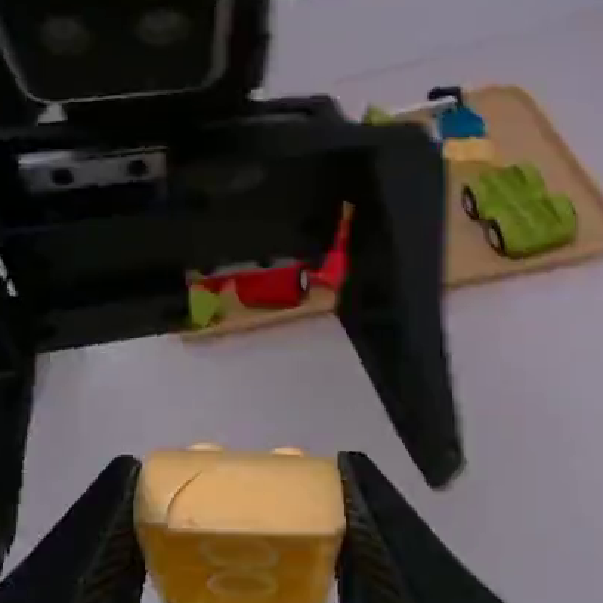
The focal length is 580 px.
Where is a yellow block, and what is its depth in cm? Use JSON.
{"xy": [240, 525], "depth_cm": 8.1}
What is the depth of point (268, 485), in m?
0.083
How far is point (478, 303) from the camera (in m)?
0.440
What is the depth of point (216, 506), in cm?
8.2
